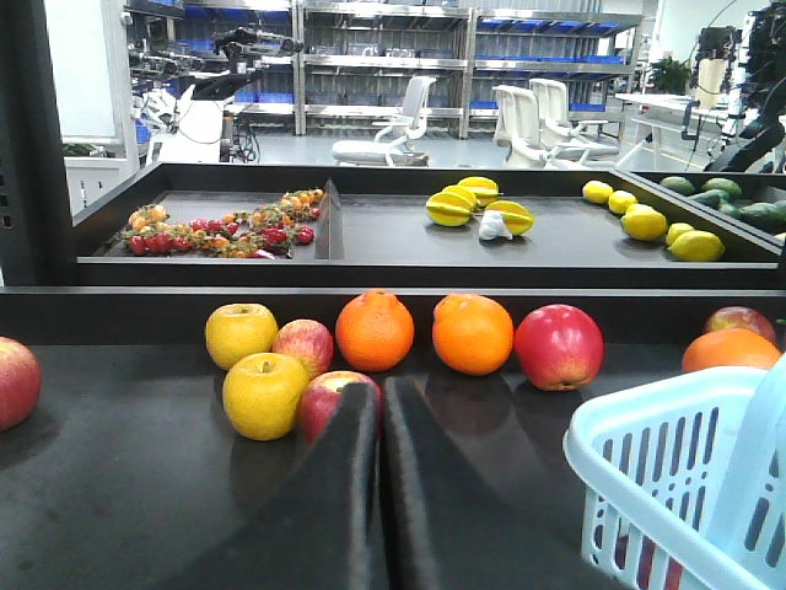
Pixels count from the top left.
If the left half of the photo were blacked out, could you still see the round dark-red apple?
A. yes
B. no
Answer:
A.
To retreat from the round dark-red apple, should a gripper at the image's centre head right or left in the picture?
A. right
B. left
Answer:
B.
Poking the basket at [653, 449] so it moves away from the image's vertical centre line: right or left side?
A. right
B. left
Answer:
B.
